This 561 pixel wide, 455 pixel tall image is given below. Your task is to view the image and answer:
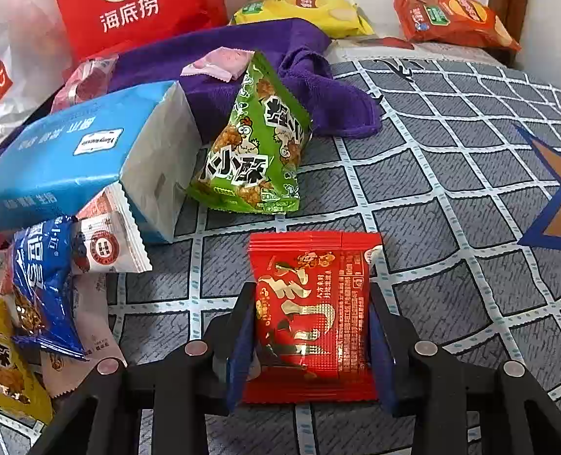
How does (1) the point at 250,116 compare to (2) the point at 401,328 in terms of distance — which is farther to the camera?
(1) the point at 250,116

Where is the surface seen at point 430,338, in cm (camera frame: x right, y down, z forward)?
(5.8, 4.5, 10.3)

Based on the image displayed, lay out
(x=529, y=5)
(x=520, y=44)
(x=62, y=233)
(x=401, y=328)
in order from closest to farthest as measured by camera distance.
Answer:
(x=401, y=328) → (x=62, y=233) → (x=529, y=5) → (x=520, y=44)

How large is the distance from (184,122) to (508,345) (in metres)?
0.202

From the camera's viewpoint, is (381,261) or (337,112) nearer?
(381,261)

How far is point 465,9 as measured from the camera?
11.67 inches

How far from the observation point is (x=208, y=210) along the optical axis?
0.161 meters

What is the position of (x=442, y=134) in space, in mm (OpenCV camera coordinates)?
(109, -63, 177)

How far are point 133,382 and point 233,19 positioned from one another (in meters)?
0.396

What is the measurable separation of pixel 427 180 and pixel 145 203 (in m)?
0.145

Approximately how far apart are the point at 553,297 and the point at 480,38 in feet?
1.317

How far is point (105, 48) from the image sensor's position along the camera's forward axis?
32.2cm

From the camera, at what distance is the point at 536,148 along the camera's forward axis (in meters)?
0.161

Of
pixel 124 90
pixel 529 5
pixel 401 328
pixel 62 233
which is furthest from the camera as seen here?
pixel 529 5

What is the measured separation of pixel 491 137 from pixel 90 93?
1.213ft

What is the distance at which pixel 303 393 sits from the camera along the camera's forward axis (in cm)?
9.4

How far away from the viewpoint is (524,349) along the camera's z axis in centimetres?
8.5

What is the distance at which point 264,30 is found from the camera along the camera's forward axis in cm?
29.8

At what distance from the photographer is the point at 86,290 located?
0.120 m

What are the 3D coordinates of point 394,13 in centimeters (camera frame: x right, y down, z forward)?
(17.8, -35.1, 37.6)

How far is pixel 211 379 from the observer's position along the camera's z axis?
7.1 centimetres

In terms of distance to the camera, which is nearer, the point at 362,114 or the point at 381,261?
the point at 381,261

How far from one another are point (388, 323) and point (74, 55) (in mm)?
510
